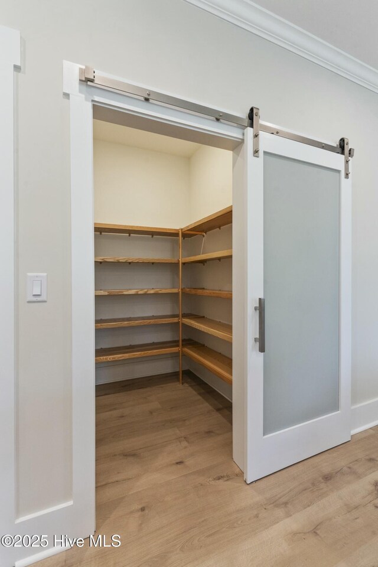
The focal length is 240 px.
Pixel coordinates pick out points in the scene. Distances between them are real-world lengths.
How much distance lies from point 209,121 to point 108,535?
2.14 m

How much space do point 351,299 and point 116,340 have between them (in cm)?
243

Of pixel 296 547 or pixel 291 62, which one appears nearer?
pixel 296 547

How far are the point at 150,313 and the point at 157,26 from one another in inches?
100

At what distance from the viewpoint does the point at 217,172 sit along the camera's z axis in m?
2.63

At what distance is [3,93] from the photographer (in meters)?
0.97

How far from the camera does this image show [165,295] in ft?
10.5

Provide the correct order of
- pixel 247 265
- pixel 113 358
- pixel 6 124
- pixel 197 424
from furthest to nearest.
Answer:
pixel 113 358, pixel 197 424, pixel 247 265, pixel 6 124

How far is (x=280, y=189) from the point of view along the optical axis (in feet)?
4.96

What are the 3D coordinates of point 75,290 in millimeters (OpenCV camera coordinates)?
(-508, 33, 1094)

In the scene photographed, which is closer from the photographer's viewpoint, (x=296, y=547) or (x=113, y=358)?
(x=296, y=547)

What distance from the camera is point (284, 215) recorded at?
153cm

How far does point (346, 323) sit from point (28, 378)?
1975 millimetres

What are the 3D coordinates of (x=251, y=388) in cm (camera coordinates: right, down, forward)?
(36, 61, 142)

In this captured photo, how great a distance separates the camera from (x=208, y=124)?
134 centimetres

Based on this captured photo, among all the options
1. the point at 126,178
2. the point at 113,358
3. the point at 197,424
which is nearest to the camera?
the point at 197,424

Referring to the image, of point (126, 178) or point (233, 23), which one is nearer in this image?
point (233, 23)

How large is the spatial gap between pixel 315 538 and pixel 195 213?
9.63 ft

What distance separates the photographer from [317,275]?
65.1 inches

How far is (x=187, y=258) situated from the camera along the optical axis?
9.05 feet

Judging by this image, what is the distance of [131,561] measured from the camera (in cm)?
103

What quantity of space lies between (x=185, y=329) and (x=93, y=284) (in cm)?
233

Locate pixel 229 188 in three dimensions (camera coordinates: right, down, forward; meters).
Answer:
(0.40, -0.94, 2.41)
